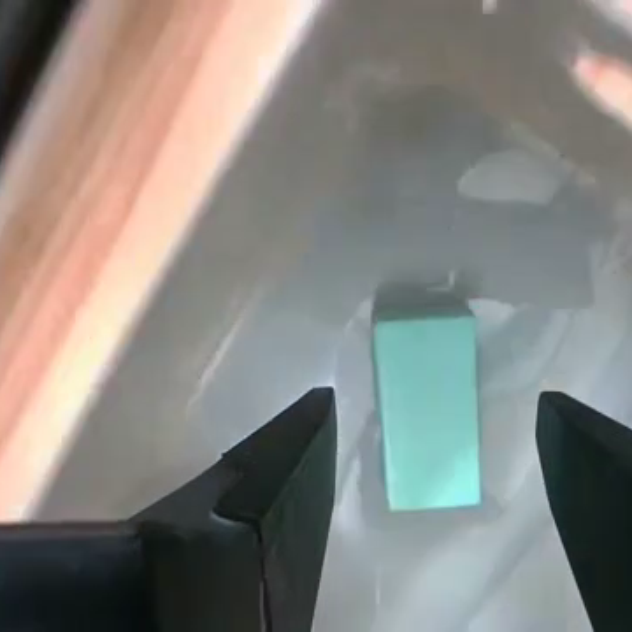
The actual length of the cyan block is close to 7 cm.
The cyan block is approximately 3 cm in width.
The cyan block is at a depth of 17 cm.
